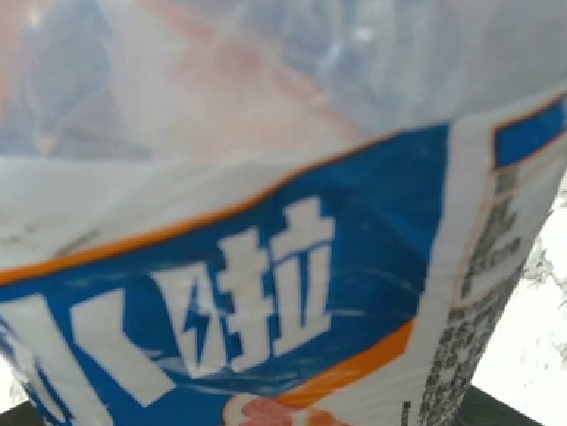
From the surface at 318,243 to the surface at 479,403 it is 5.9 cm.
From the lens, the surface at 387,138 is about 4.6 cm away.
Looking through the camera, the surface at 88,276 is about 5.1 cm away.
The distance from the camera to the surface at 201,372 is 5.8 cm.
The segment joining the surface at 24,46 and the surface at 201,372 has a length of 3.4 cm.
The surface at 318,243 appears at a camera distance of 5.0 cm.
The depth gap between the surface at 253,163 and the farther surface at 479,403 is 4.6 cm.
